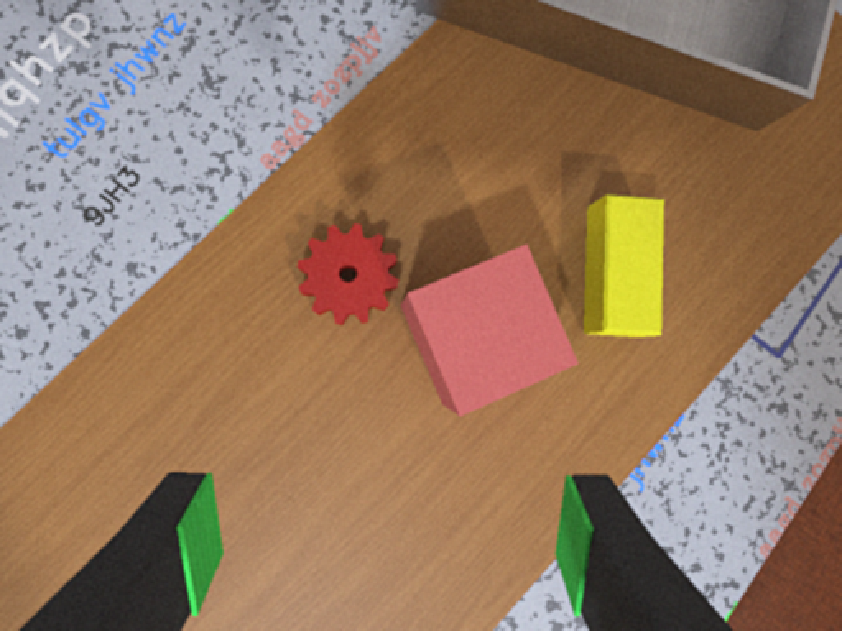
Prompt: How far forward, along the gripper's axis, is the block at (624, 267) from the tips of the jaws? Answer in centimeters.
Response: 15.4

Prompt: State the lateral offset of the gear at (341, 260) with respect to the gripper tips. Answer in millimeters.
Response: 28 left

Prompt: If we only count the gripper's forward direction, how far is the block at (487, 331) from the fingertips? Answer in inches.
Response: 4.4

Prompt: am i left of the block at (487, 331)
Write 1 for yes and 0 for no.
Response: 1

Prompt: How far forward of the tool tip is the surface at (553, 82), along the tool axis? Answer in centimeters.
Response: 21.8

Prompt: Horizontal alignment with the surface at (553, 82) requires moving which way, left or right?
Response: right

